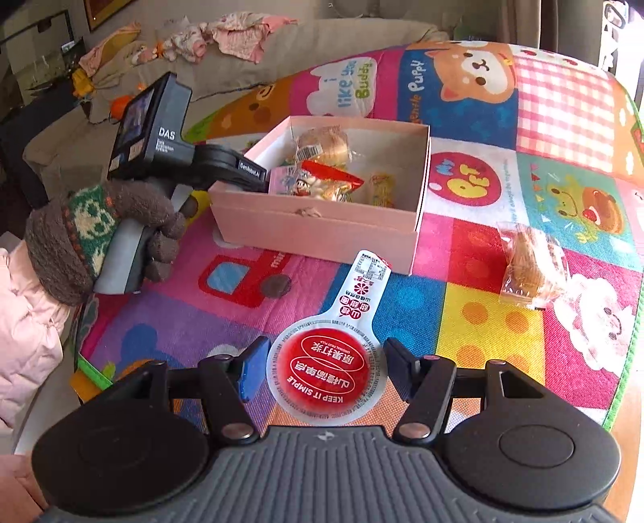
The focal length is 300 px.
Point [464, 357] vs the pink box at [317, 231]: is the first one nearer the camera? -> yes
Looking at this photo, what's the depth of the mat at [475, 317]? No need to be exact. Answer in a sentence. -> From the viewpoint of this photo, the mat at [475, 317] is 0.23 m away.
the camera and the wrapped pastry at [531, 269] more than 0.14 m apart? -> yes
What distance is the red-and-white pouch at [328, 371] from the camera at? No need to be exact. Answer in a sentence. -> The distance from the camera to the red-and-white pouch at [328, 371] is 0.12 m.
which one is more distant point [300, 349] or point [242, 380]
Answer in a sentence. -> Comparing how far point [300, 349] and point [242, 380] are from the camera, the farther is point [300, 349].
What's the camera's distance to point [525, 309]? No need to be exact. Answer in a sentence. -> The z-distance from the camera to point [525, 309] is 0.23 m.
